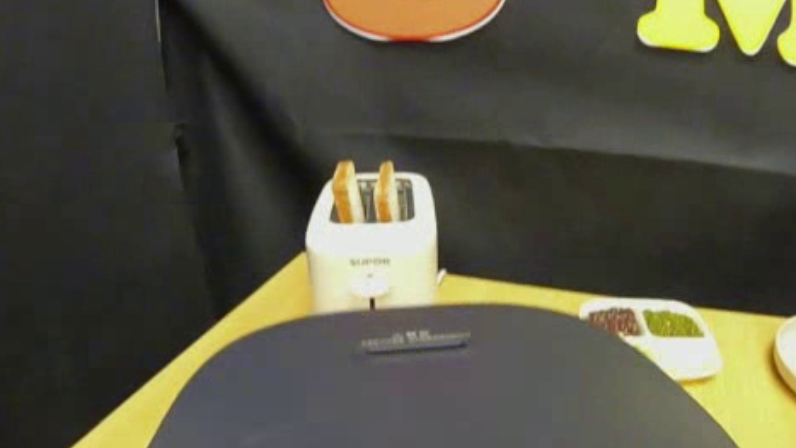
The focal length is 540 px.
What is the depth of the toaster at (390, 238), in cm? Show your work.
Actual span: about 12.0 cm
Edge pixels: (305, 245), (437, 235)
Apparent span = sqrt((437 - 305)^2 + (245 - 235)^2) = 132 px
Distance = focal length * actual span / apparent span = 540 * 12.0 / 132 = 49.1 cm
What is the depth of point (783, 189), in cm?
66.4
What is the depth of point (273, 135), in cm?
80.2
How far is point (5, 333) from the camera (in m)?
0.608
